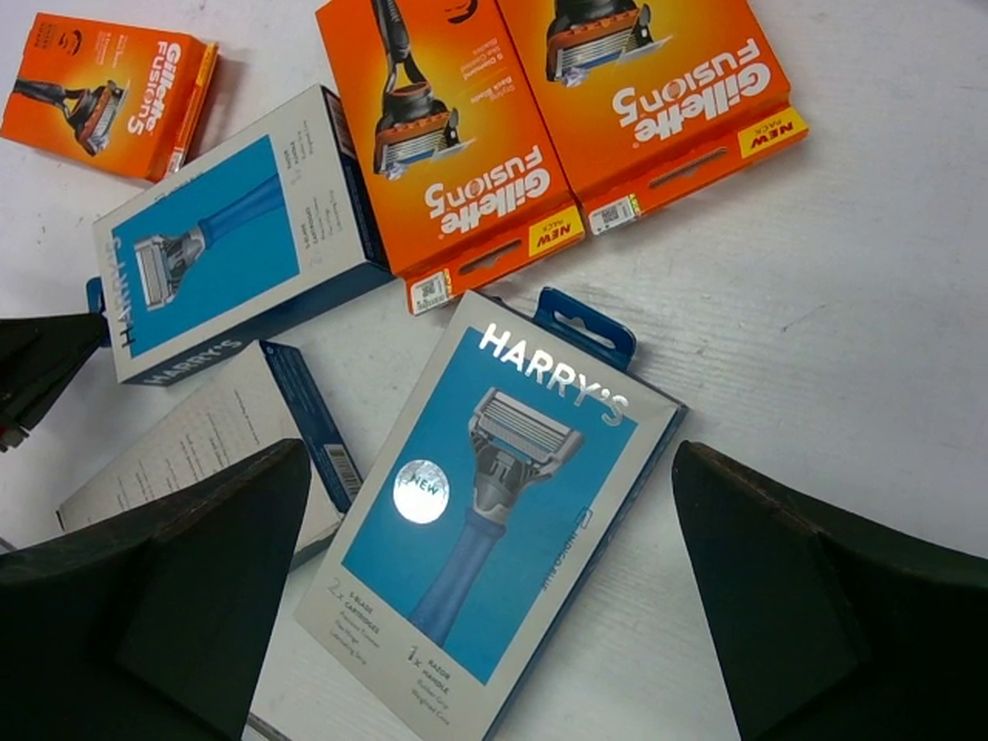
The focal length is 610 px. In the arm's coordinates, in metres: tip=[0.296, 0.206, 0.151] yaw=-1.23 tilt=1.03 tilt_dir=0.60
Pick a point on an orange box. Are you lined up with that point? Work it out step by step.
Orange box: pixel (471, 199)
Where the gripper would land, going straight down: (593, 441)
Offset right in the picture ≈ -0.061 m
Offset up in the picture ≈ 0.118 m
Picture right, in the arm's axes = (cos(yaw), sin(yaw)) = (cos(-1.23), sin(-1.23)) = (0.334, -0.942)
Picture up, in the arm's axes = (-sin(yaw), cos(yaw)) = (0.942, 0.334)
Move = offset right × picture right + offset up × picture up = -0.061 × (0.334, -0.942) + 0.118 × (0.942, 0.334) = (0.091, 0.097) m
New position = tip + move = (0.296, 0.206) + (0.091, 0.097) = (0.387, 0.303) m
Distance to move = √(0.091² + 0.097²) = 0.133 m
Lined up (within 0.02 m)? 0.133 ≥ 0.02, so no
